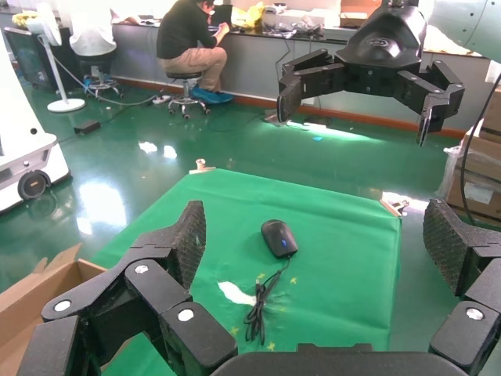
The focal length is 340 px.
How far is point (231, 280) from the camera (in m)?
0.645
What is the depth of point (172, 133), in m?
2.511
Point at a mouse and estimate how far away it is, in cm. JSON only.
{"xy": [275, 231], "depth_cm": 72.3}
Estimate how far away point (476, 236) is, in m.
0.123
